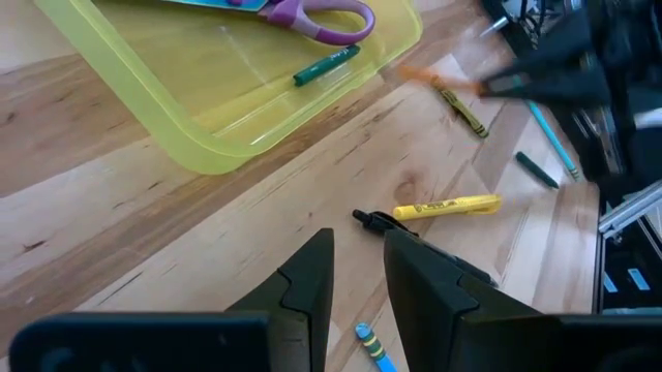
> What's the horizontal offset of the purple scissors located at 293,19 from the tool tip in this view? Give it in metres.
0.036 left
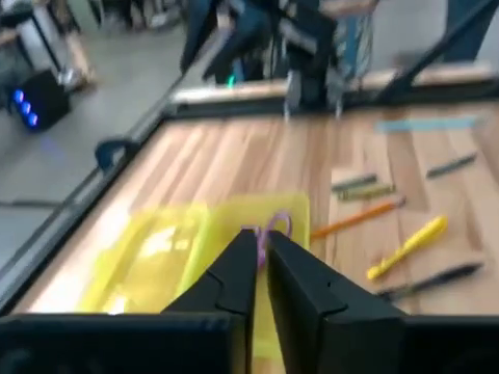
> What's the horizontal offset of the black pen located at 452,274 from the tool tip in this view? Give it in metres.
0.229 right
